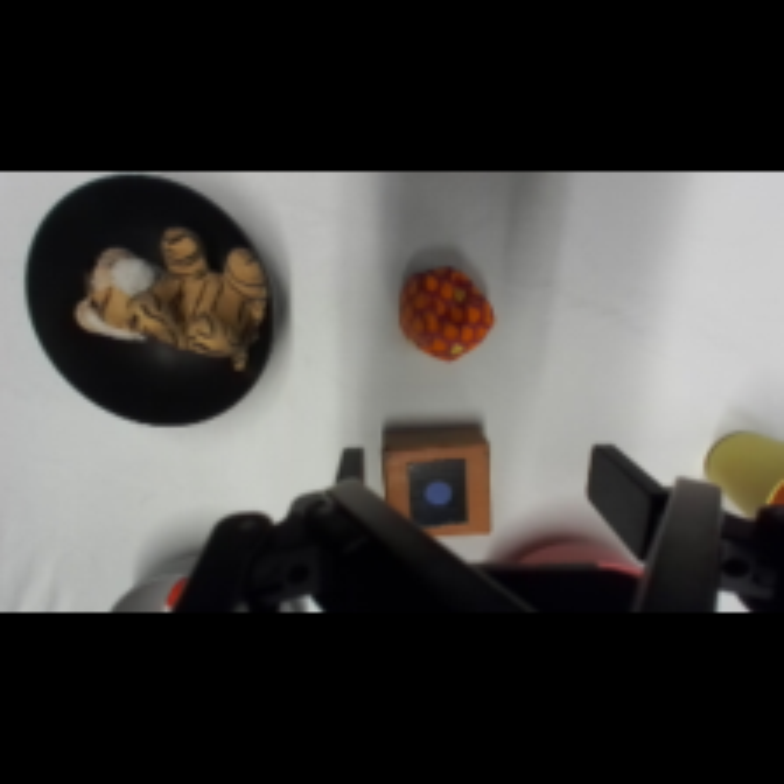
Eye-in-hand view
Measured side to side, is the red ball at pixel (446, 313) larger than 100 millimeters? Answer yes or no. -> No.
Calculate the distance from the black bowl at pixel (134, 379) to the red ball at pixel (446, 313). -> It's about 25.8 centimeters.
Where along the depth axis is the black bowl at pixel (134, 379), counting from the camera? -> Somewhere near 34.7 centimeters.
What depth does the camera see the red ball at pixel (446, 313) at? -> It's 31.2 centimeters away.
